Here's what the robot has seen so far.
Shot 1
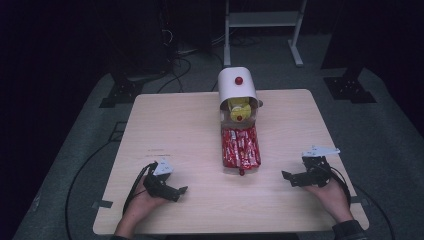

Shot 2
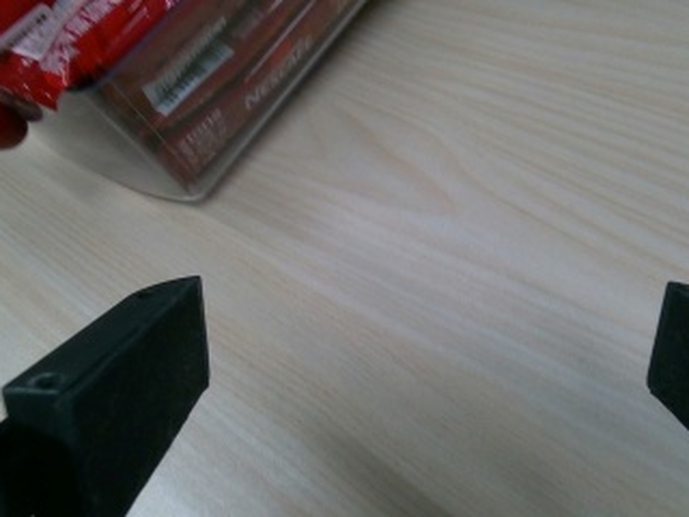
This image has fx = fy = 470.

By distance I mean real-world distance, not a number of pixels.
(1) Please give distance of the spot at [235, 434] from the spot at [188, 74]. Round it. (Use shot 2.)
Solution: approx. 11 cm
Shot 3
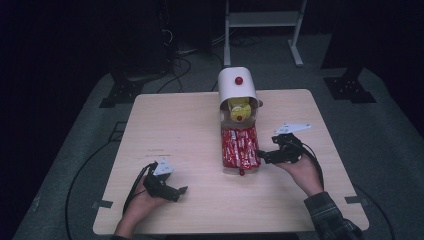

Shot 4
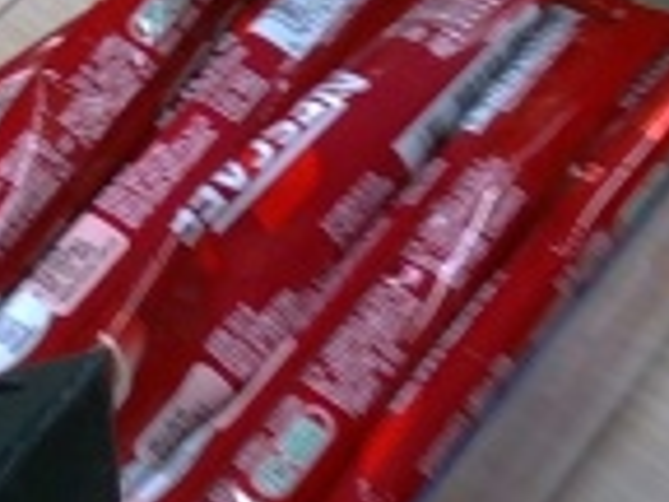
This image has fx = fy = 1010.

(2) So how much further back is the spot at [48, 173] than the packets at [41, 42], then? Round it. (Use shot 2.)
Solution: approx. 6 cm
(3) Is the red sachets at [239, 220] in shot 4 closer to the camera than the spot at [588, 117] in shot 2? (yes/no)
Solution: yes
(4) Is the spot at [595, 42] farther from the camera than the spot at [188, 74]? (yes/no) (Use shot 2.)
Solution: yes
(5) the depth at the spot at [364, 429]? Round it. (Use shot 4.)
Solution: approx. 13 cm
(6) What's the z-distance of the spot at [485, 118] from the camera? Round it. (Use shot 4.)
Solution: approx. 16 cm
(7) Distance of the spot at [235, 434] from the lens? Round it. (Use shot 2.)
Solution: approx. 14 cm
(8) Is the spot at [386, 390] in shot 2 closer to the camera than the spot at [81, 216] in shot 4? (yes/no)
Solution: yes
